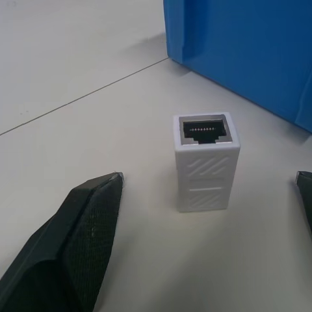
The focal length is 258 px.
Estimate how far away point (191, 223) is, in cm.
9.7
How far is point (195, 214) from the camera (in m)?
0.10
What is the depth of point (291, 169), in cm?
11.6
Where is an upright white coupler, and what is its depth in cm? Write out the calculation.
Location: (205, 163)
Edge pixels: (176, 163), (237, 160)
Size in pixels = √((237 - 176)² + (163 - 160)²) = 61 px
True size ≈ 1.9 cm
Depth = focal length × true size / size in pixels = 258 × 1.9 / 61 = 8.0 cm
